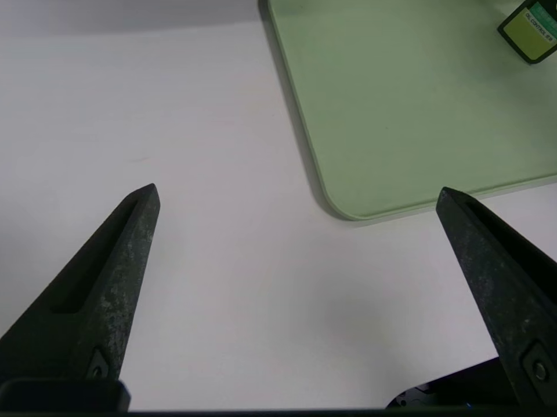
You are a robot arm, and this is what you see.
- Say the depth of the spot at (49, 80). (Unit: centimeters)
- About 31.4 centimeters
- What's the z-distance of the spot at (362, 118) from the camera? (Unit: centimeters)
- About 36.7 centimeters
- The spot at (340, 147) — depth? (Unit: centimeters)
- About 35.2 centimeters
- nearer the camera? the spot at (391, 112) or the spot at (185, 185)
- The spot at (185, 185)
- what is distance of the spot at (471, 302) to the camera
(Unit: centimeters)
- About 33.7 centimeters
- What is the depth value of the spot at (326, 144)? (Unit: centimeters)
- About 34.9 centimeters
